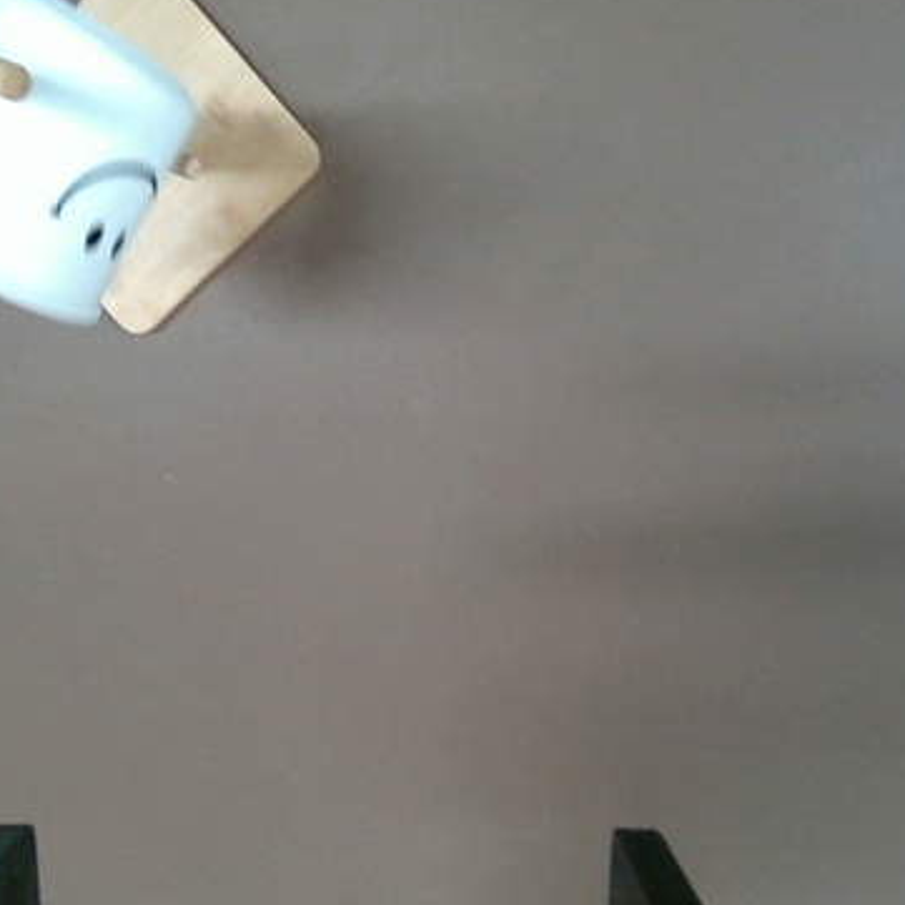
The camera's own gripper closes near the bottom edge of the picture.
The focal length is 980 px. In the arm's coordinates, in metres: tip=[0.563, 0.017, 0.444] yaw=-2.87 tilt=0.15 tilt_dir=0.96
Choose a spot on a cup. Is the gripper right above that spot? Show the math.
Cup: at (11, 149)
Where the gripper would land: (452, 483)
Error right in the image ≈ -0.120 m
Error up in the image ≈ 0.151 m
Image right, in the arm's axes = (cos(yaw), sin(yaw)) = (cos(-2.87), sin(-2.87)) = (-0.963, -0.268)
Image up, in the arm's axes = (-sin(yaw), cos(yaw)) = (0.268, -0.963)
Move = error right × image right + error up × image up = -0.120 × (-0.963, -0.268) + 0.151 × (0.268, -0.963) = (0.156, -0.113) m
Target = tip + move = (0.563, 0.017) + (0.156, -0.113) = (0.719, -0.096) m
Distance to move = √(0.156² + (-0.113)²) = 0.193 m
Lined up (within 0.02 m)? 0.193 ≥ 0.02, so no
